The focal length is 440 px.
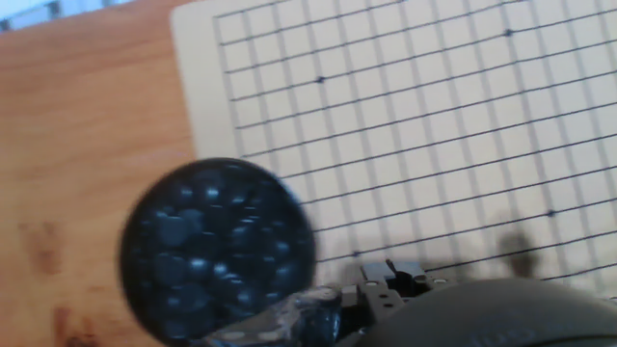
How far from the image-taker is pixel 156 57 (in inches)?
13.66

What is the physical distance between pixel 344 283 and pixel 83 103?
24.9 centimetres

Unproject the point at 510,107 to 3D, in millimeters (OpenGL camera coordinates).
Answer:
(145, 51, -325)

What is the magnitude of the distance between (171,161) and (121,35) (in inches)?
4.33

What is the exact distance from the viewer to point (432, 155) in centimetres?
32.7

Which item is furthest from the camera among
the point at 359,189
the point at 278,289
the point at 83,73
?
the point at 83,73

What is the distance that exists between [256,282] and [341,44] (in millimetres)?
188

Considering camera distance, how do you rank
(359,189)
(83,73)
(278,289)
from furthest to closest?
(83,73) → (359,189) → (278,289)

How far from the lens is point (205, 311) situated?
0.29 metres

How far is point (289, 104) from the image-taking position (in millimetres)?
336

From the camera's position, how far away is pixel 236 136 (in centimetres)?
33.8

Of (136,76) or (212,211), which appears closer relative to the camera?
(212,211)

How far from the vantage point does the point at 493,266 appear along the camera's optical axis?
0.32 m

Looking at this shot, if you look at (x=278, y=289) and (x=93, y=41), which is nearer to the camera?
(x=278, y=289)

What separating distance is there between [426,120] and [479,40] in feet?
0.24

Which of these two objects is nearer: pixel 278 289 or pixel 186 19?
pixel 278 289

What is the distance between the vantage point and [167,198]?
29.9cm

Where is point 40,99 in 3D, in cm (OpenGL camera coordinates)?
(-22.0, 6.2, -35.1)

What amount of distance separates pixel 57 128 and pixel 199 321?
19.4 cm

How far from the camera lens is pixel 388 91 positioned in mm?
332

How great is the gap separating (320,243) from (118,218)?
159 mm

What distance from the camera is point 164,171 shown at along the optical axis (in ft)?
1.12

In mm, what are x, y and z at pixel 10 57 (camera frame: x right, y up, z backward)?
(-249, 97, -356)
